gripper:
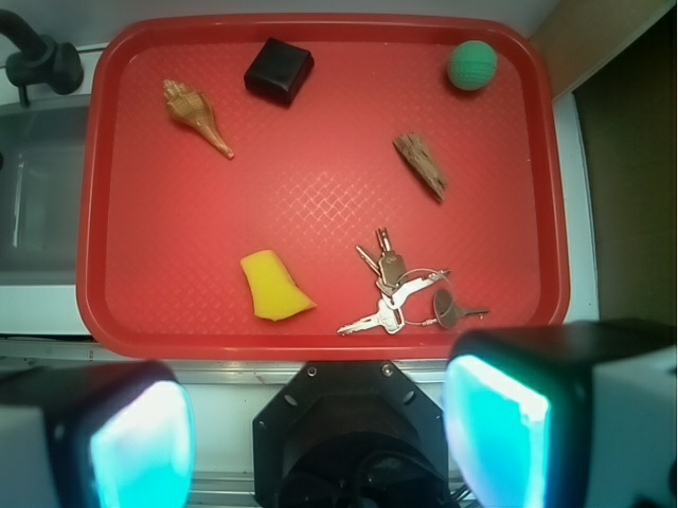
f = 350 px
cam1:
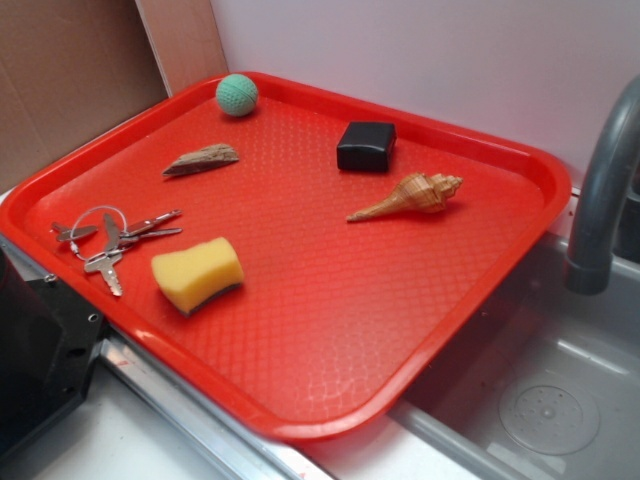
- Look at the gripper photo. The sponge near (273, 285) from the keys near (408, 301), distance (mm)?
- 111 millimeters
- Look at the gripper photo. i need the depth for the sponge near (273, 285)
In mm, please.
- 259 millimeters
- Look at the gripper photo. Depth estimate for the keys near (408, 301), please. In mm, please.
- 287 millimeters
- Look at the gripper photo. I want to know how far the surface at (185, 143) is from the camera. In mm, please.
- 301 millimeters
